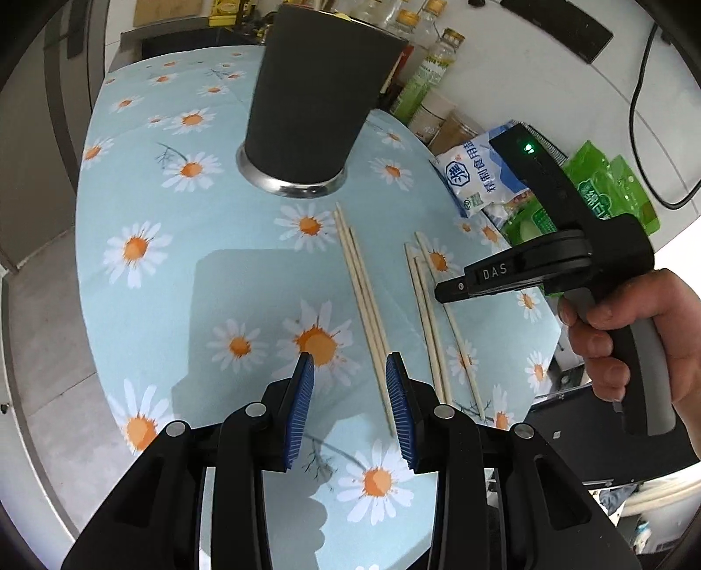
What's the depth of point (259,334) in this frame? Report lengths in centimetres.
approximately 17.0 centimetres
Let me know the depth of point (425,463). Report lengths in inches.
approximately 2.6 inches
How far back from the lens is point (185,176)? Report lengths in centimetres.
approximately 20.0 centimetres
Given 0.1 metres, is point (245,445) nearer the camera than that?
yes
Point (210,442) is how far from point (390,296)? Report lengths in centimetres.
approximately 17.8 centimetres
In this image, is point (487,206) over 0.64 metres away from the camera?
no
